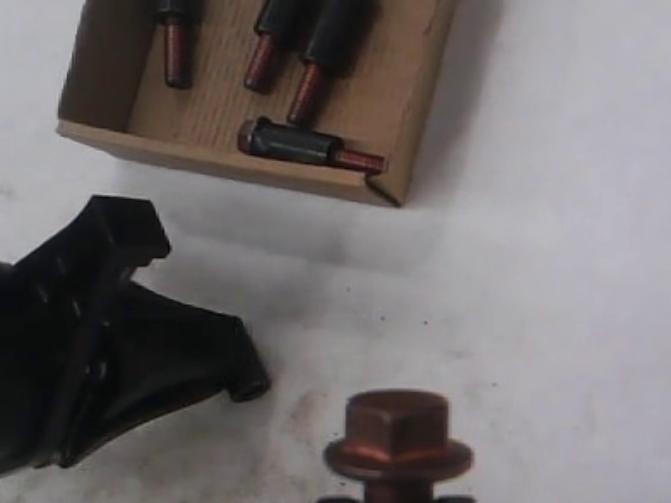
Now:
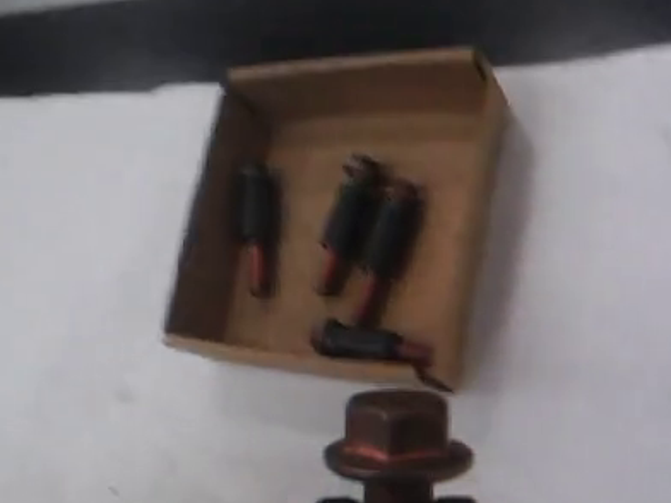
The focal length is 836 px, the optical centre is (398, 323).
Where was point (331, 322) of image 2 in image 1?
[262, 120]
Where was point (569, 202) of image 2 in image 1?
[547, 0]
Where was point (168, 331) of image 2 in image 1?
[65, 117]
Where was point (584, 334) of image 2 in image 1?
[551, 152]
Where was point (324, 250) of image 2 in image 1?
[258, 37]
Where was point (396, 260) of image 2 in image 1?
[343, 53]
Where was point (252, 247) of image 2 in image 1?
[170, 27]
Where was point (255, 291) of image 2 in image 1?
[171, 79]
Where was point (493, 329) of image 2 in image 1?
[450, 141]
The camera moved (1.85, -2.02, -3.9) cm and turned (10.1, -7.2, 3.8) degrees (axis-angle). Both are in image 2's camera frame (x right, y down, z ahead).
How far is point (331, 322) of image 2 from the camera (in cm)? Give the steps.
In image 1: (262, 120)
Lens distortion: small
Without the rotation = (262, 120) rotated by (-10.1, 7.2, -3.8) degrees = (363, 278)
Parallax in y = 278 - 322 = -44 px
Pixels from centre = 278 - 323 = -45 px
Depth = (focal length × move down - pixels from centre × move ahead) / parallax = (836 × (-2.02) - (-45) × (-3.9)) / (-44) = (-1688.72 - 175.5) / (-44) = -1864.22 / (-44) = 42.4 cm
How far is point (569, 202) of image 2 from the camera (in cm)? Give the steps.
In image 1: (547, 0)
Lens distortion: small
Without the rotation = (547, 0) rotated by (-10.1, 7.2, -3.8) degrees = (631, 141)
Parallax in x = 631 - 569 = 62 px
Pixels from centre = 631 - 398 = 233 px
Depth = (focal length × move right - pixels from centre × move ahead) / parallax = (836 × 1.85 - 233 × (-3.9)) / 62 = (1546.6 - (-908.7)) / 62 = 2455.3 / 62 = 39.6 cm
